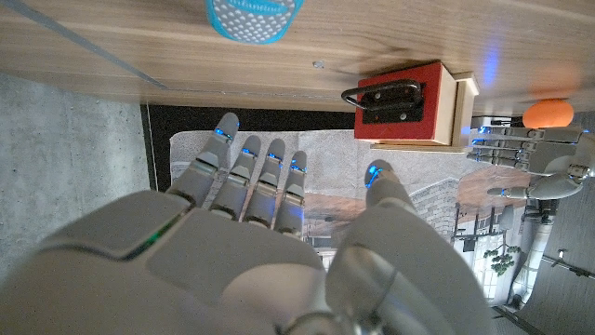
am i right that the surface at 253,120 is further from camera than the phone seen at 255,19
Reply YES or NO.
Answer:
YES
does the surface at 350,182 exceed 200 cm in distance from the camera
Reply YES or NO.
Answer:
NO
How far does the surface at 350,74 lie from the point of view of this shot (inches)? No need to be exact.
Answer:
13 in
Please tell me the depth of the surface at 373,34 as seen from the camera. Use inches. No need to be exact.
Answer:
8 in
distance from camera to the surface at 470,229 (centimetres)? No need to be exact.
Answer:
88 cm
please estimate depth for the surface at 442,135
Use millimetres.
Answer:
293 mm
